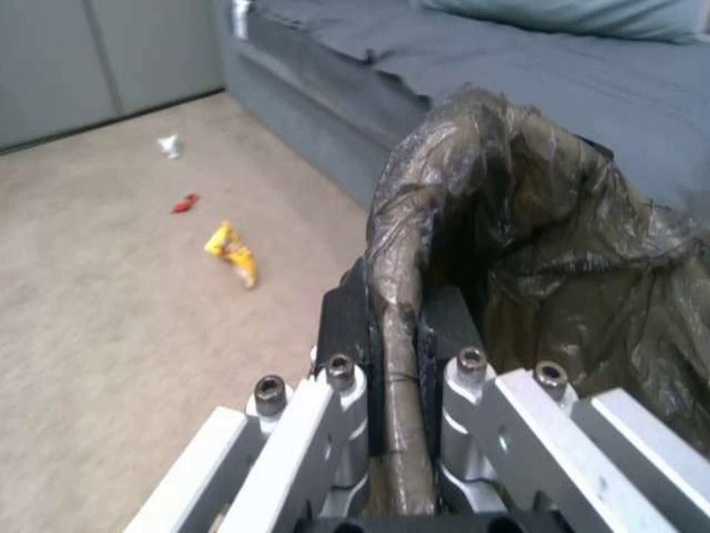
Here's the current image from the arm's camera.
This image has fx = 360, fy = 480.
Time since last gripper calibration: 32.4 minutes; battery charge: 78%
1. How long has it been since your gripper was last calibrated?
32.4 minutes
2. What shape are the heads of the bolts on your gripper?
They are round, like short cylinders.
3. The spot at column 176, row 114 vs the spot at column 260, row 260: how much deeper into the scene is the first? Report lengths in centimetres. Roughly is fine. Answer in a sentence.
Depth difference is 54 centimetres.
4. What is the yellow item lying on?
The beige floor
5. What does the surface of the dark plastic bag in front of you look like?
It is shiny and covered in creases and wrinkles.
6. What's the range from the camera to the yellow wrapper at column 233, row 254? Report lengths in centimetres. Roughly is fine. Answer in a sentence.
It's 78 centimetres away.
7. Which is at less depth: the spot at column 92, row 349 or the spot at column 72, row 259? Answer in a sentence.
The closer one is the spot at column 92, row 349.
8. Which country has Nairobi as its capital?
Kenya
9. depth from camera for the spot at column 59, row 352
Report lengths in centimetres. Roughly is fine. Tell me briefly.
Depth: 68 centimetres.
